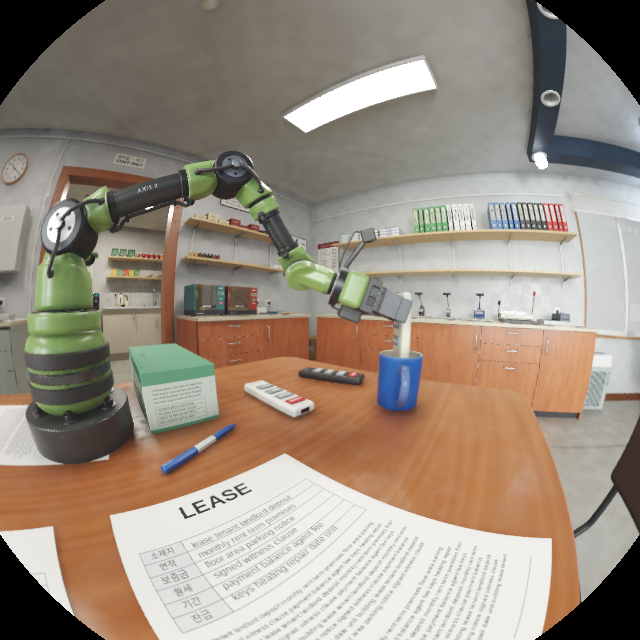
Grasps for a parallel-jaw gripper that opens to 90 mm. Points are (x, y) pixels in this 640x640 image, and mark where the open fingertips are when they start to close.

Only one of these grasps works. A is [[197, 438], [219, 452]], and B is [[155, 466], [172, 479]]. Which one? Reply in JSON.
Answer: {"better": "A", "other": "off_balance"}

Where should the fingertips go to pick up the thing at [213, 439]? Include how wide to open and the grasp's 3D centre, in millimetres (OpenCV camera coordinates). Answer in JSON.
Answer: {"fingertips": [[187, 441], [216, 457]], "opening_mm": 56, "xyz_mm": [-145, 157, 227]}

